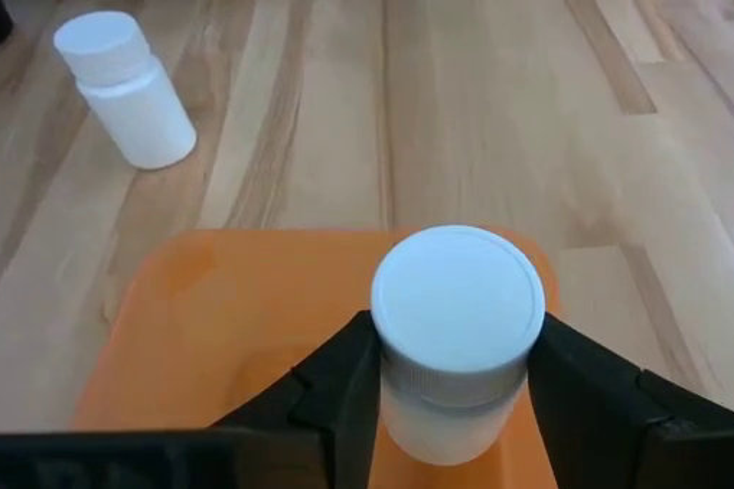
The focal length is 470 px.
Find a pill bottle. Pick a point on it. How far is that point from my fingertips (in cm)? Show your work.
Where the fingertips would meet: pixel (462, 340), depth ≈ 10.9 cm
Pill bottle: pixel (456, 339), depth ≈ 8.7 cm
Ahead = object depth - fingertip depth = 8.7 - 10.9 = -2.2 cm
Right of the fingertips ≈ -0.3 cm
Down from the fingertips ≈ -0.4 cm
Total distance = sqrt(ahead^2 + right^2 + down^2) = sqrt((-2.2)^2 + (-0.3)^2 + (-0.4)^2) = 2.3 cm
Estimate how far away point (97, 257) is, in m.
0.225
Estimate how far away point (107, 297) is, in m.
0.212
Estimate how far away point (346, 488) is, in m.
0.069
